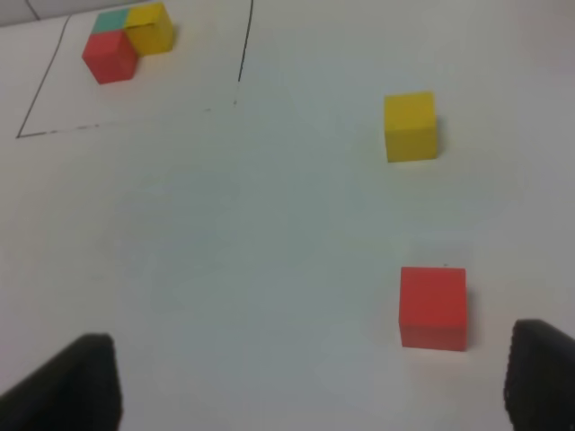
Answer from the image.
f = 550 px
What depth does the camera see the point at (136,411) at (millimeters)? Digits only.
342
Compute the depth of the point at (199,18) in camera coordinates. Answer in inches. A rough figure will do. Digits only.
24
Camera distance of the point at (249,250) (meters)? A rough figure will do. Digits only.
0.40
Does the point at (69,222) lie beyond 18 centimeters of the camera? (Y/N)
Y
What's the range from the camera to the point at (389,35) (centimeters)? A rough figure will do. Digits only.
52
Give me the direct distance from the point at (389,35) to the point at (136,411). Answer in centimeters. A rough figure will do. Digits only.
39
